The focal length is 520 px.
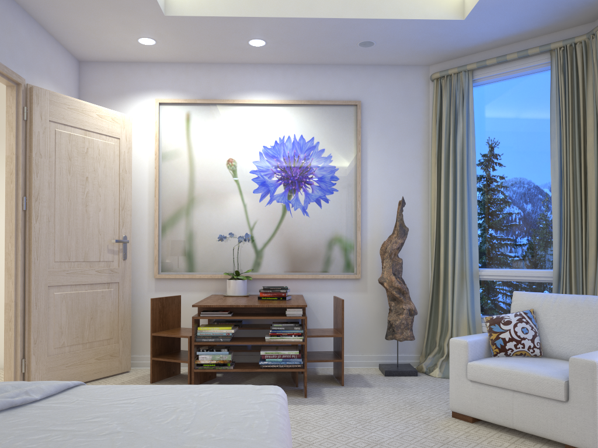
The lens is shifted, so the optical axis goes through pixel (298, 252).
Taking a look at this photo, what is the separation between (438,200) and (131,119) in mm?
2543

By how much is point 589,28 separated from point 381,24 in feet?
4.61

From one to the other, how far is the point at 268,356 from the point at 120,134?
6.78 ft

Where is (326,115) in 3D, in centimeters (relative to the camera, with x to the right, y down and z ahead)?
(22, -113, 426)

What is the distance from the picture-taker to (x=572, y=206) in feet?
11.5

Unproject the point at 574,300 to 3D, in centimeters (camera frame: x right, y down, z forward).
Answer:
(152, 27, 285)

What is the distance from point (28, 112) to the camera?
3344mm

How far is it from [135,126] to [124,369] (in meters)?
1.95

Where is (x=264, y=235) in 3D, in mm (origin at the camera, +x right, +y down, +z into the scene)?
(-280, -134, 4235)

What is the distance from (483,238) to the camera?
4054mm

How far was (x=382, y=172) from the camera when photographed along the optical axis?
4.28 metres

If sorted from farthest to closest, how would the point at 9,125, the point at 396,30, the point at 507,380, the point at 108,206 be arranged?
1. the point at 108,206
2. the point at 396,30
3. the point at 9,125
4. the point at 507,380

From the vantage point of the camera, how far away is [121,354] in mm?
3980

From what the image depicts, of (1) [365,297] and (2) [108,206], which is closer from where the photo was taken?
(2) [108,206]

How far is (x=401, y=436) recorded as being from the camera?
2625mm

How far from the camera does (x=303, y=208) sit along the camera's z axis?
4247mm

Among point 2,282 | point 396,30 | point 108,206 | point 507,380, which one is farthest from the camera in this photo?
point 2,282

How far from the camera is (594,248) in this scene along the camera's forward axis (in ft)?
11.0

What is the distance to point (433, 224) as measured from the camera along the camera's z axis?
4213mm

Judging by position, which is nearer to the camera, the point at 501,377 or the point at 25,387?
the point at 25,387

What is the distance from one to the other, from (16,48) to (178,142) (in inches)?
51.8

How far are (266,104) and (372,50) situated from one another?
0.94 meters
